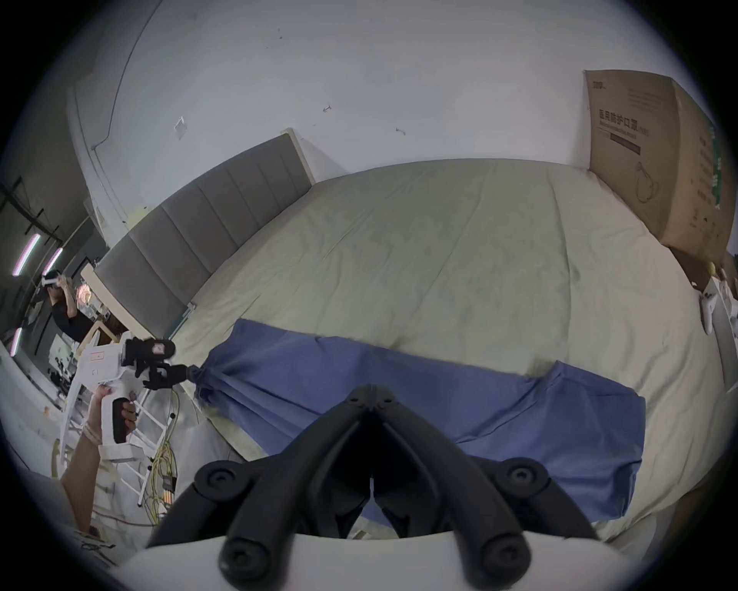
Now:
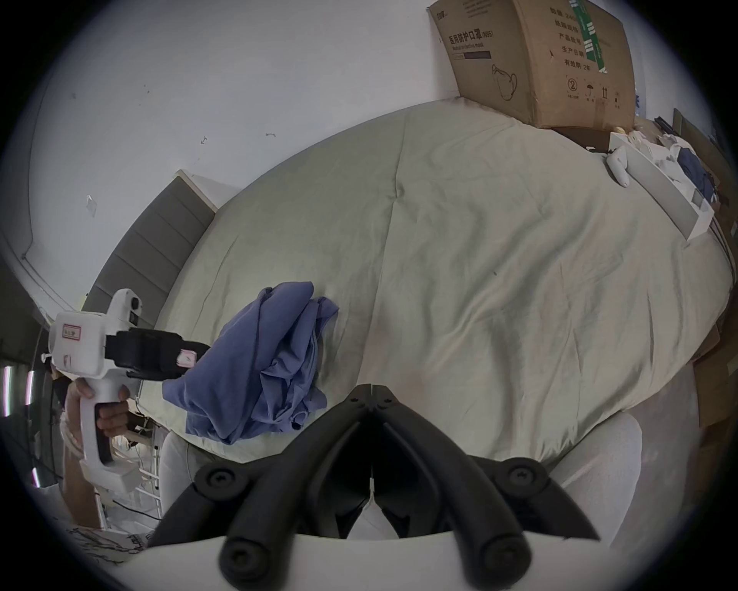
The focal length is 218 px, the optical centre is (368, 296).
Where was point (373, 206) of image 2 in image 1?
[546, 276]
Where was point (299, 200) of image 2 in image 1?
[447, 221]
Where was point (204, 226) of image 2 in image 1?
[297, 194]
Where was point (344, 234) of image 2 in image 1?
[521, 296]
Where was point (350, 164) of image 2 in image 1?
[504, 206]
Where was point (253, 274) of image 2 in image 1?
[388, 287]
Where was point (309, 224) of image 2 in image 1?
[470, 259]
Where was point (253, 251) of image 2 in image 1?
[385, 256]
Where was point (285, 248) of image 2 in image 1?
[439, 276]
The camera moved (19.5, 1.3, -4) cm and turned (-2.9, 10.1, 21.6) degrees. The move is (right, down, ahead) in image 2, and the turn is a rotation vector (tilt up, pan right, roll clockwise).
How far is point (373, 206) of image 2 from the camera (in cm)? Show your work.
In image 1: (546, 276)
Lens distortion: too large to triangulate
Estimated depth: about 35.7 cm
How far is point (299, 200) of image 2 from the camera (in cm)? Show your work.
In image 1: (447, 221)
Lens distortion: too large to triangulate
Estimated depth: about 50.3 cm
